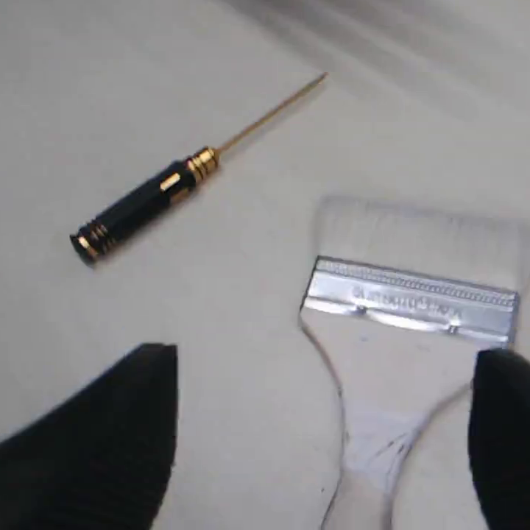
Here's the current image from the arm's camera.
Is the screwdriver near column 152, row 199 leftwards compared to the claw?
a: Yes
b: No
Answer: a
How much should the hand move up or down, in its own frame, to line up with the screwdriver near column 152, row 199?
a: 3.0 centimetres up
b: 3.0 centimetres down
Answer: b
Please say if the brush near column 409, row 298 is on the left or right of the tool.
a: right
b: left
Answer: a
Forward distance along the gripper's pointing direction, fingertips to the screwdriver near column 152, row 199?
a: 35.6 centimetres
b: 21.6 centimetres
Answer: b
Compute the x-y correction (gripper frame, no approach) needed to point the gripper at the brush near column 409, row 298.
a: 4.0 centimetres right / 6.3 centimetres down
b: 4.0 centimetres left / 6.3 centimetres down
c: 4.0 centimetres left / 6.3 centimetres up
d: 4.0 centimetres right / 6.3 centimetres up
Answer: a
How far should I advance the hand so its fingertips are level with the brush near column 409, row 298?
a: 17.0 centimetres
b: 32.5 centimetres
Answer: a
